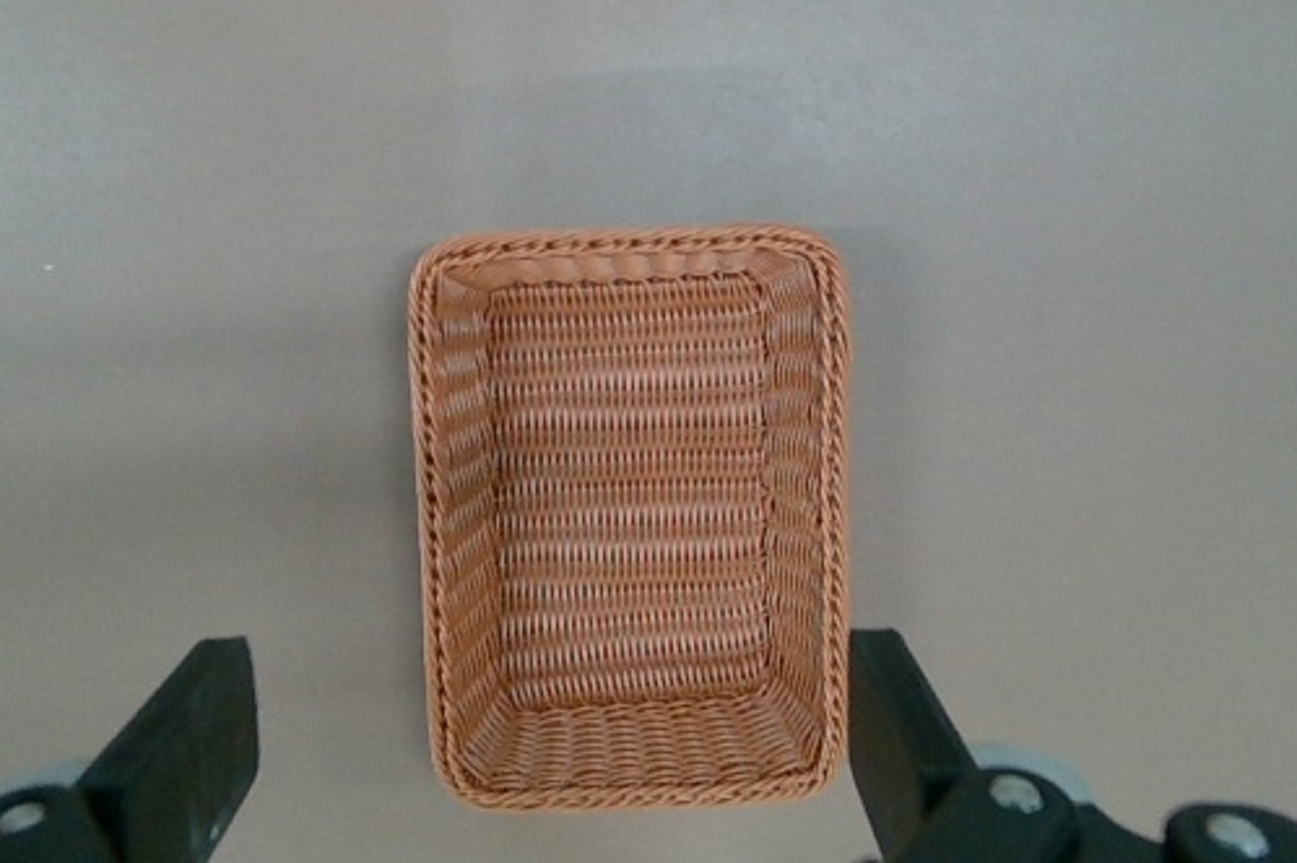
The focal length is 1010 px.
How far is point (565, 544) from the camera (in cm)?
63.3
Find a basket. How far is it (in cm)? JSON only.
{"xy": [627, 396], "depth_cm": 62.3}
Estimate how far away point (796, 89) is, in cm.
60.5
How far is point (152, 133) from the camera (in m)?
0.608
